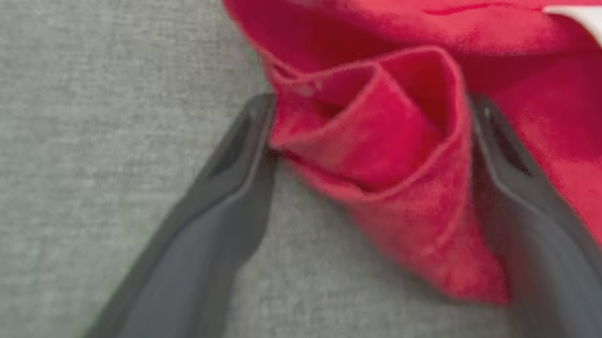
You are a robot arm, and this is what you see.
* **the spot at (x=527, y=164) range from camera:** 0.079 meters
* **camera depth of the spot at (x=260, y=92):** 0.099 meters
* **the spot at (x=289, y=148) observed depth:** 0.088 meters
